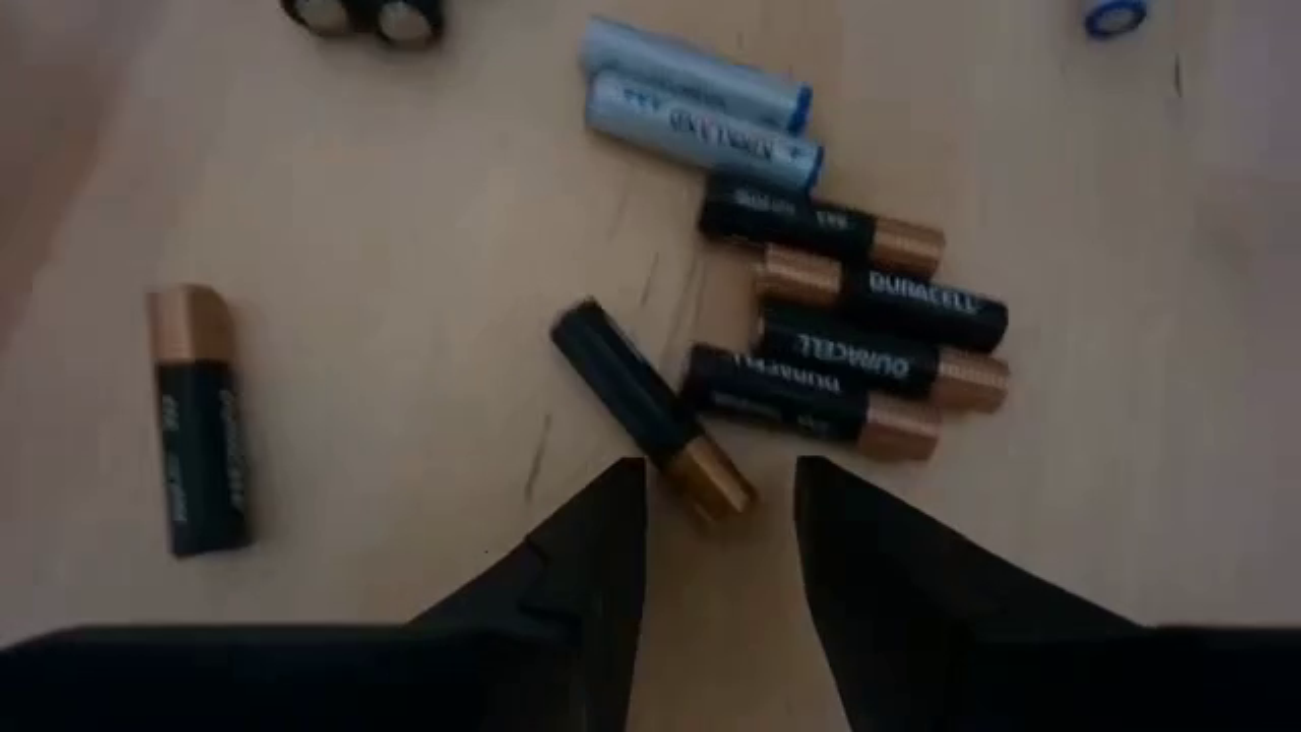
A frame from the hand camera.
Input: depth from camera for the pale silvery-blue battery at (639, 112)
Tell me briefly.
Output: Maybe 11.5 centimetres.
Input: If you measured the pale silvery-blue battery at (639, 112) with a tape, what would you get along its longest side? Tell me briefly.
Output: Somewhere around 4.2 centimetres.
